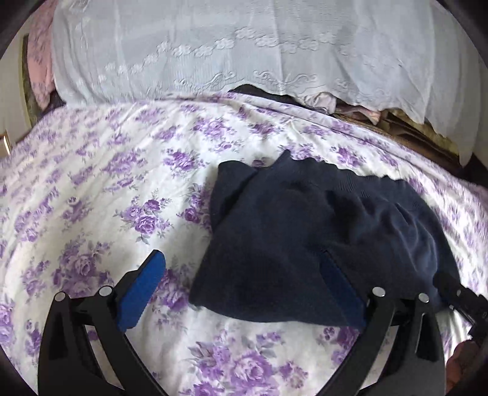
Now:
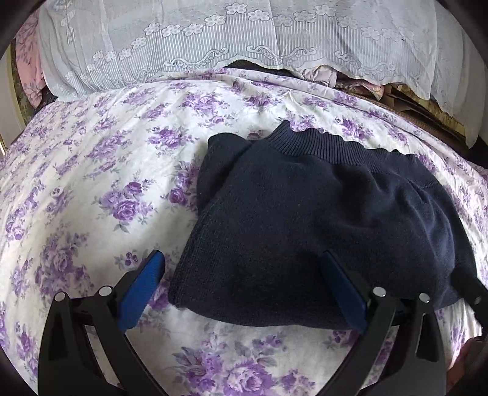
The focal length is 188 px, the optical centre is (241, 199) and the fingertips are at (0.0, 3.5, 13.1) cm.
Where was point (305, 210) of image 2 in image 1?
[303, 231]
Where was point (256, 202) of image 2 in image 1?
[261, 222]
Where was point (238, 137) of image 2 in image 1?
[245, 165]
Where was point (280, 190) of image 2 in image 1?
[281, 212]
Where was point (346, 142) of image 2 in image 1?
[340, 170]
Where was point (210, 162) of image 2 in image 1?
[221, 187]
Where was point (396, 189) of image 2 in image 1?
[382, 213]
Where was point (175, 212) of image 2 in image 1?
[190, 229]
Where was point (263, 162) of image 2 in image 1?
[266, 188]
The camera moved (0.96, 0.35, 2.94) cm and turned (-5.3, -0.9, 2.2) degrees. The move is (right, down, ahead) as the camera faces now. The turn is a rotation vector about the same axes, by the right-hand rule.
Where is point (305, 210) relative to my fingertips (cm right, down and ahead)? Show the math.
Match in image 1: (303, 231)
Lens distortion: small
Without the rotation = (303, 231) rotated by (5.3, 0.9, -2.2) degrees = (306, 211)
Shift in x = 306 - 305 = 1 px, too small to triangulate
Depth by eye ~ 14.2 cm
Right of the camera ~ 5.0 cm
Down from the camera ~ 0.9 cm
From the fingertips = (right, down, depth) - fingertips = (5.0, 0.9, 14.2) - (0.0, 3.5, 13.1) = (5.0, -2.6, 1.1) cm
Between the fingers? no
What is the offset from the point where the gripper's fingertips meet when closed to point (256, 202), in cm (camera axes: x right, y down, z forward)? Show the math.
Match in image 1: (261, 222)
Lens distortion: small
Without the rotation = (261, 222) rotated by (5.3, 0.9, -2.2) degrees = (264, 204)
Shift in x = 264 - 256 = 8 px, too small to triangulate
Depth by eye ~ 14.5 cm
Right of the camera = (x - centre x) * depth / focal length = (256 - 241) * 14.5 / 188 = 1.2 cm
Down from the camera = (y - centre y) * depth / focal length = (202 - 199) * 14.5 / 188 = 0.2 cm
From the fingertips = (right, down, depth) - fingertips = (1.2, 0.2, 14.5) - (0.0, 3.5, 13.1) = (1.2, -3.3, 1.4) cm
Between the fingers? no
